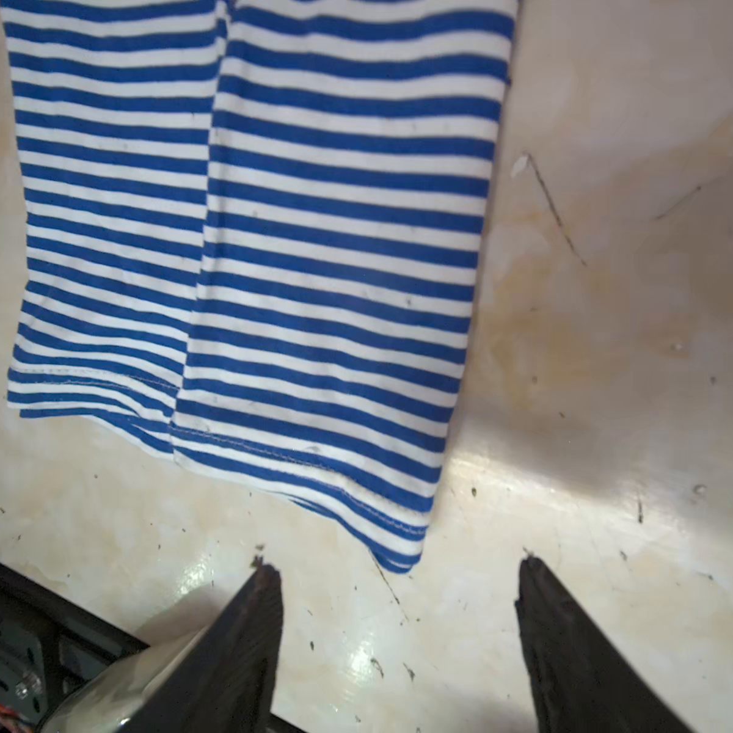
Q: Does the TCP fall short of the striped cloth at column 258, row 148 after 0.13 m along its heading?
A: no
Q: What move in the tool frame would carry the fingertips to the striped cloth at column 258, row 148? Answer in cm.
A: Move the gripper 5.0 cm to the left, 8.4 cm up and 8.9 cm forward.
